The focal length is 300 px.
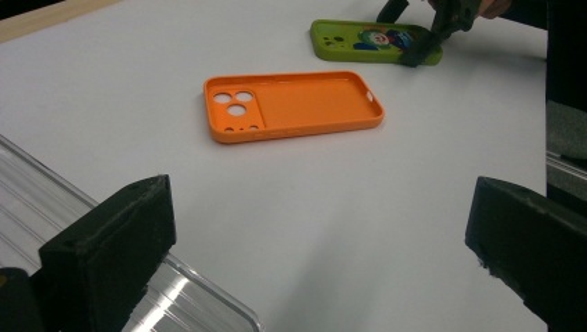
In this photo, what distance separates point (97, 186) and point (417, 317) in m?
0.217

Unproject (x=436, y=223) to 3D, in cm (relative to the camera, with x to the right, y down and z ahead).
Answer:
(10.1, 4.0, 21.1)

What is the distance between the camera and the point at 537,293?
0.219ft

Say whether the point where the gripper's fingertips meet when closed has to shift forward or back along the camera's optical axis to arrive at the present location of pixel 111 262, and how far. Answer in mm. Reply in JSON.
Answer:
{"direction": "back", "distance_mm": 54}

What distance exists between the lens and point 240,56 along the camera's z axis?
1.052 feet

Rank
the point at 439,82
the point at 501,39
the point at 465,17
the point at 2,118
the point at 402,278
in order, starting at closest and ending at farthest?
the point at 402,278 → the point at 2,118 → the point at 465,17 → the point at 439,82 → the point at 501,39

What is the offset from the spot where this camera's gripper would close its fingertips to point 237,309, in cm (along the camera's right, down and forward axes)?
(-4.0, 7.0, 4.8)

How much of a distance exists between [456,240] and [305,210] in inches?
4.14

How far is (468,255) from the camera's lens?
0.198 metres

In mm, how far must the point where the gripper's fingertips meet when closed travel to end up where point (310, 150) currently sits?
131

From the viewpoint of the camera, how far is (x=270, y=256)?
0.183m

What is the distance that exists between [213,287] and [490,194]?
14.4 centimetres

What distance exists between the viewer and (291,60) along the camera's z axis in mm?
326

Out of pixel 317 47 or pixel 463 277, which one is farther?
pixel 317 47

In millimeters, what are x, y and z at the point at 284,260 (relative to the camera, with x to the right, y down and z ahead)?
(-5, 57, 182)

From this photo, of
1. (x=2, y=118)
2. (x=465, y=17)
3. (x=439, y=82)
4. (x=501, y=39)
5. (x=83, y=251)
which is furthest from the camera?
(x=501, y=39)

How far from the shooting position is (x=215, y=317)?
0.517 feet

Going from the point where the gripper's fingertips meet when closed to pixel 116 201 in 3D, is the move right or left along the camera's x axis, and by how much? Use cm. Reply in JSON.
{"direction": "left", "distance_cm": 5.1}

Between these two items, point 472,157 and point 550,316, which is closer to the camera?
point 550,316

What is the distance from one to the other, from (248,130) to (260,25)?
0.656 ft

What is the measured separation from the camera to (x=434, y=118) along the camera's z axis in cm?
28.7

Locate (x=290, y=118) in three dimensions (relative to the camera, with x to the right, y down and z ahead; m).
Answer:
(-0.003, -0.041, 0.260)

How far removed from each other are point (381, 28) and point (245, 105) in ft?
0.727

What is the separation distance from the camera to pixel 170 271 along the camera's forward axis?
0.170 m

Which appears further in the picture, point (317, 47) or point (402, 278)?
point (317, 47)

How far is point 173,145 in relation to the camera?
0.231m

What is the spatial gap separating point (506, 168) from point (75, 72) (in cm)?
39.3
